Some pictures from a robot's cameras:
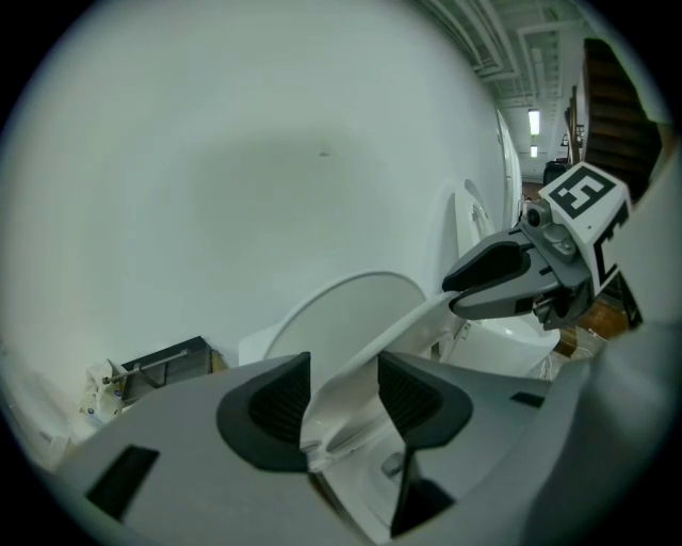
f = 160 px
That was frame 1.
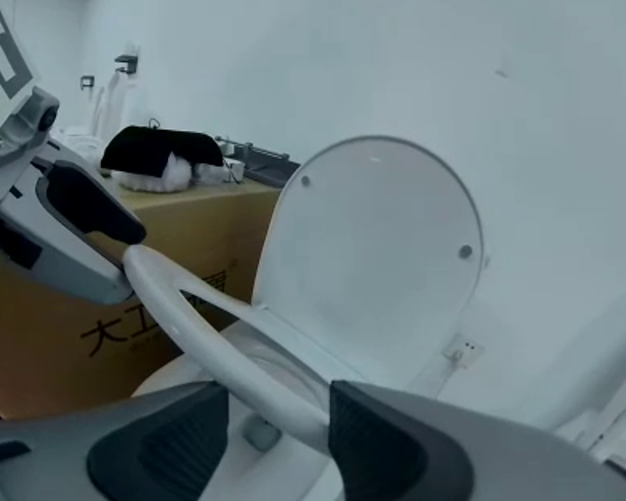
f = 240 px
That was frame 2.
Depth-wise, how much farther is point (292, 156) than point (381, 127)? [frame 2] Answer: Point (292, 156) is farther from the camera than point (381, 127) by 14 cm.
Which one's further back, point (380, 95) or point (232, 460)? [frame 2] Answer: Out of point (380, 95) and point (232, 460), the one further from the camera is point (380, 95).
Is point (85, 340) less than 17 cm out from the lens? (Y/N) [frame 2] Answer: N.
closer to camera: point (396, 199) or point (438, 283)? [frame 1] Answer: Of point (396, 199) and point (438, 283), the lower depth value goes to point (396, 199).
